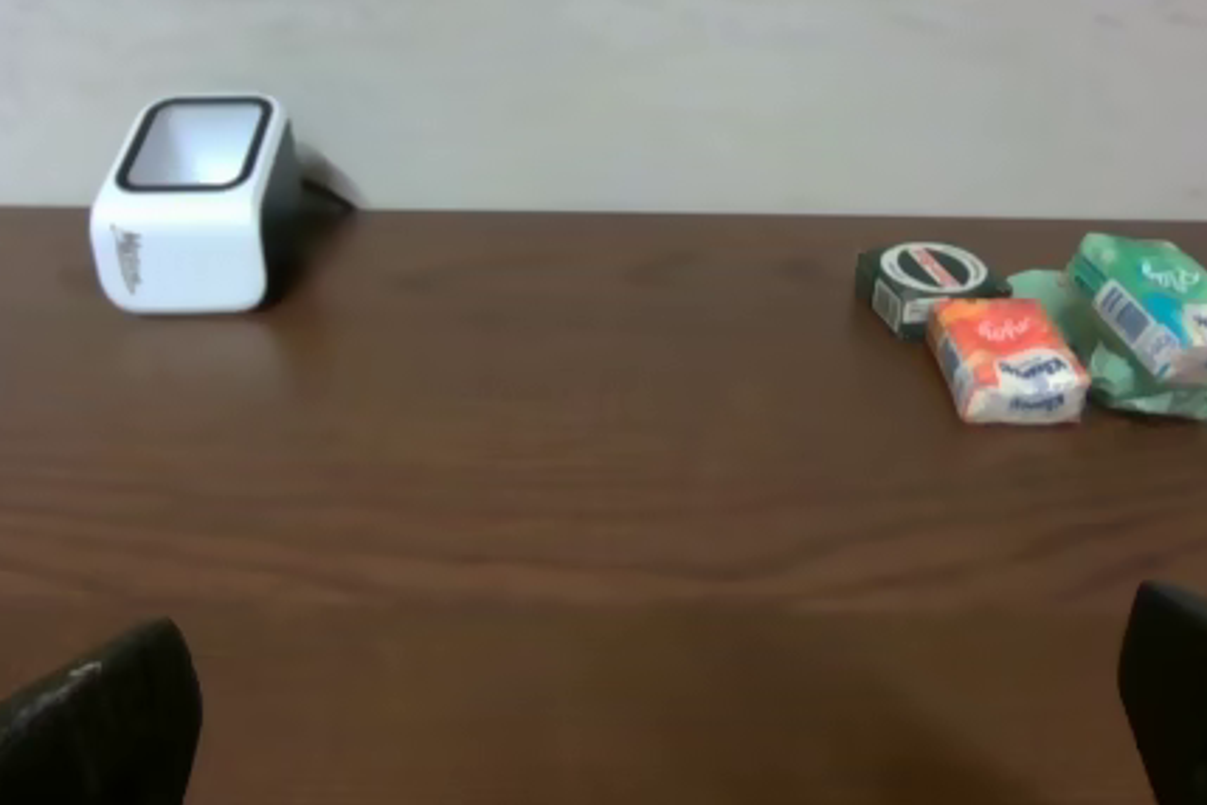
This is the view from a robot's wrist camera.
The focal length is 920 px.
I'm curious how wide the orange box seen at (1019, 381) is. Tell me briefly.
Probably around 6.0 cm.

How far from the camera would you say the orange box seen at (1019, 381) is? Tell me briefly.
About 40.5 cm from the camera.

